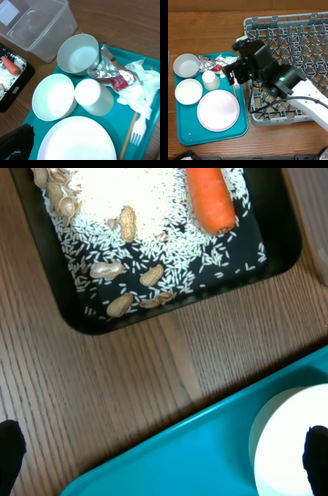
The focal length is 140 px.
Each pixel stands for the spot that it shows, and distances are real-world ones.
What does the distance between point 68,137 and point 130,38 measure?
307 millimetres

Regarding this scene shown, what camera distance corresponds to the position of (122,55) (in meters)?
0.370

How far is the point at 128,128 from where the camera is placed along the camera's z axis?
306 mm

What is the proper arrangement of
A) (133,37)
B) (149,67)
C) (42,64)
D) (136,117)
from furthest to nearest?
(42,64)
(133,37)
(149,67)
(136,117)

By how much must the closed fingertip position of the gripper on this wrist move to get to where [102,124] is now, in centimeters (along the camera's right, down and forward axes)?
(4.1, 6.9, 24.0)

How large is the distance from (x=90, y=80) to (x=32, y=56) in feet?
1.006

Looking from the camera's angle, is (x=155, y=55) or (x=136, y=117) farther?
(x=155, y=55)

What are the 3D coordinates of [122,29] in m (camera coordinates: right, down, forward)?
(0.125, -0.152, 0.416)

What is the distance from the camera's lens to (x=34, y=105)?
1.250ft

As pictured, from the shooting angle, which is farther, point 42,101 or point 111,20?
point 111,20

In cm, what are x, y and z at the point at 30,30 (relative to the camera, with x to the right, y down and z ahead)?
(-18.5, -18.9, 58.2)

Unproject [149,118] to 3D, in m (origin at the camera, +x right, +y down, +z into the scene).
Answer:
(0.147, 0.082, 0.286)

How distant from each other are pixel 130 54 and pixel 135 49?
0.108ft

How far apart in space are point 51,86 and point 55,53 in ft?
0.397

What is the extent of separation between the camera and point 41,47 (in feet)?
1.346

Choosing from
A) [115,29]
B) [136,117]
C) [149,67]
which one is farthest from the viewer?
[115,29]

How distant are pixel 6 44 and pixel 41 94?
33.3 cm

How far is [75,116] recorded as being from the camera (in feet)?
1.132

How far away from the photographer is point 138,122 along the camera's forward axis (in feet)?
0.963

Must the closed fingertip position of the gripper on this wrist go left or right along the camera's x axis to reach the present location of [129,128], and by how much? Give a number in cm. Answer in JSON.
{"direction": "right", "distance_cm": 9.5}

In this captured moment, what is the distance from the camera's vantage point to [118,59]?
379 mm

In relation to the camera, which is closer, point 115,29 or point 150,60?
point 150,60

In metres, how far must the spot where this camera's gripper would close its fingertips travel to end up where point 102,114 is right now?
0.244

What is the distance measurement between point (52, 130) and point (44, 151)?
2.11 inches

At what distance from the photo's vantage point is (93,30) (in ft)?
1.508

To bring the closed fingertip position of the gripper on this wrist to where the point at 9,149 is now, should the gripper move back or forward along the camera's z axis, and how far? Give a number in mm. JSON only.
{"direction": "back", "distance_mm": 18}

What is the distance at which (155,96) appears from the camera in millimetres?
303
